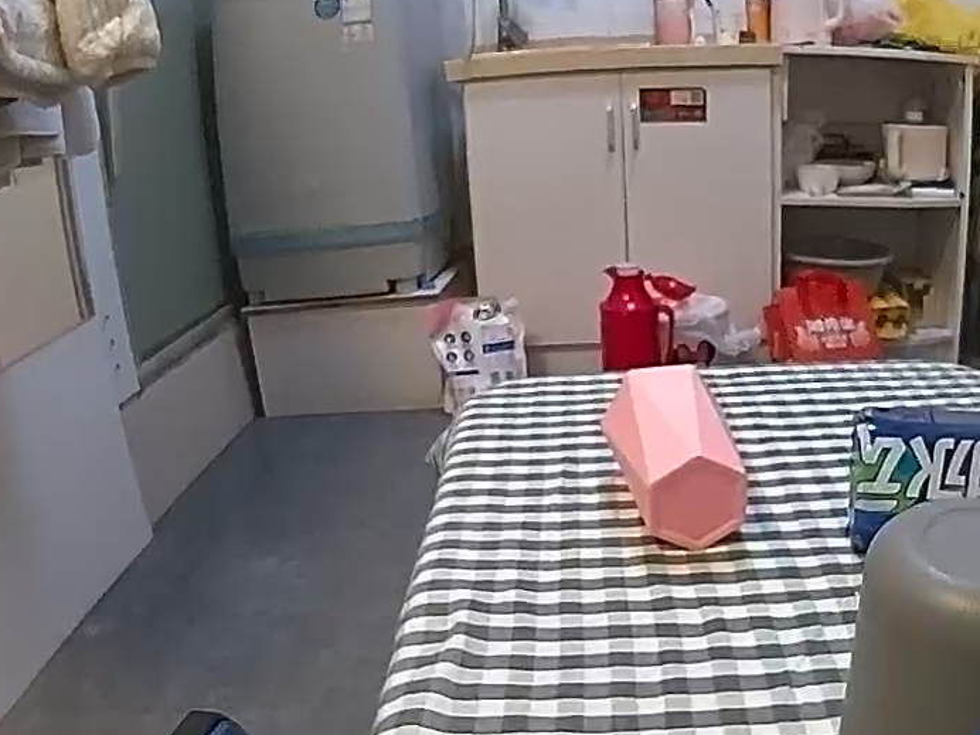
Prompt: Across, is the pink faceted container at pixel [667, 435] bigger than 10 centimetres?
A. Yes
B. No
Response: B. No

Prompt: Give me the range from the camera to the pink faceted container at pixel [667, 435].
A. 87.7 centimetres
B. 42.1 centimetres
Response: B. 42.1 centimetres

